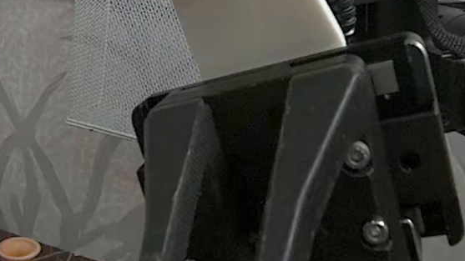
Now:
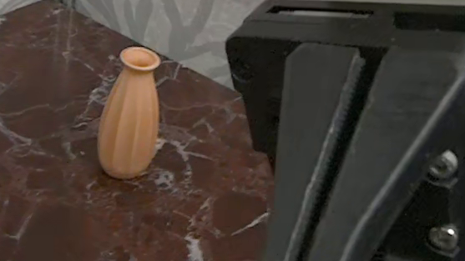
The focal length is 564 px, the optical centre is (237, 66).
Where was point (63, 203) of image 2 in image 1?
out of view
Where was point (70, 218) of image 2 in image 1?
out of view
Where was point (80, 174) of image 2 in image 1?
out of view
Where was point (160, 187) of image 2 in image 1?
out of view
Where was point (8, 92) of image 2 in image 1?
out of view
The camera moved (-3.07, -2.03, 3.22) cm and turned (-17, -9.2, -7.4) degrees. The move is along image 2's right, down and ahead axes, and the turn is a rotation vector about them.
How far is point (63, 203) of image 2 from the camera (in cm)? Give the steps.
In image 1: out of view, so can't triangulate
Estimated depth ≈ 55.0 cm
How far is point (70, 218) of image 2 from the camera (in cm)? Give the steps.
In image 1: out of view, so can't triangulate
Estimated depth ≈ 53.6 cm
